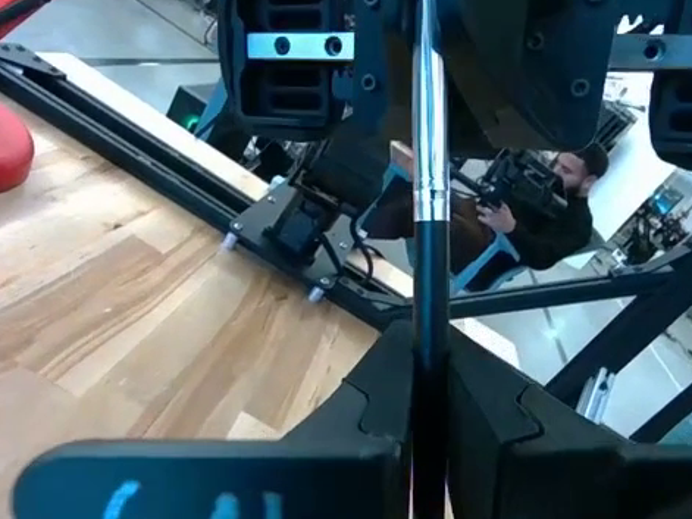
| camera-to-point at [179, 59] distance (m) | 3.849 |
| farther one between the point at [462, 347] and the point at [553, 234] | point at [553, 234] |
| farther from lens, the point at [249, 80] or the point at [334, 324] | point at [334, 324] |
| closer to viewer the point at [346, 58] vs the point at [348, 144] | point at [346, 58] |
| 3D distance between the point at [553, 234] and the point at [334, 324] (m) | 1.456 |
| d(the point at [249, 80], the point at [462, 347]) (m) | 0.137 |
